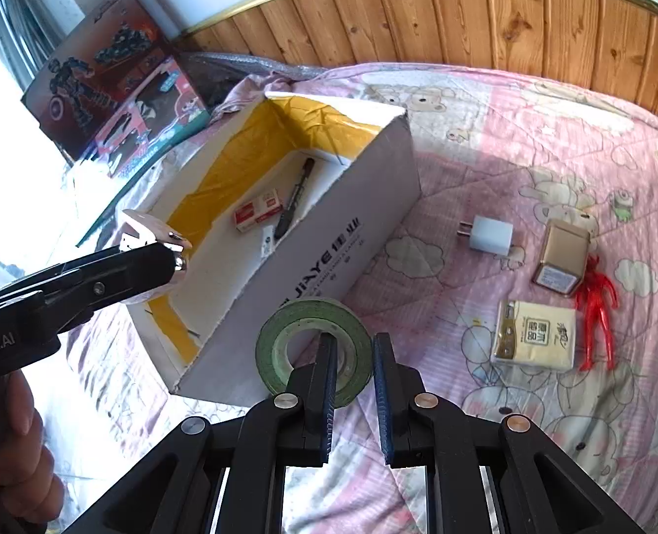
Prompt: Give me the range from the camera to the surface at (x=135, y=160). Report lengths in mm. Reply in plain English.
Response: The surface at (x=135, y=160) has a depth from the camera of 570 millimeters.

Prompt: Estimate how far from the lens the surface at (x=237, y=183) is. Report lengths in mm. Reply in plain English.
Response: Looking through the camera, the surface at (x=237, y=183) is about 404 millimeters away.

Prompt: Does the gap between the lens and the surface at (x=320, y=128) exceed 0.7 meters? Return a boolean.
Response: False

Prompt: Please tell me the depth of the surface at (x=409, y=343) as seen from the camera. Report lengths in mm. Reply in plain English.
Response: Relative to the camera, the surface at (x=409, y=343) sits at a depth of 263 millimeters.

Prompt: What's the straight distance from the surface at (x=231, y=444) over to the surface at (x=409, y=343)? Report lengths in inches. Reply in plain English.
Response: Taking depth into account, the surface at (x=231, y=444) and the surface at (x=409, y=343) are 8.7 inches apart.

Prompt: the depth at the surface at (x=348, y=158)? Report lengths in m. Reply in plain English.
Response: The surface at (x=348, y=158) has a depth from the camera of 0.381 meters.

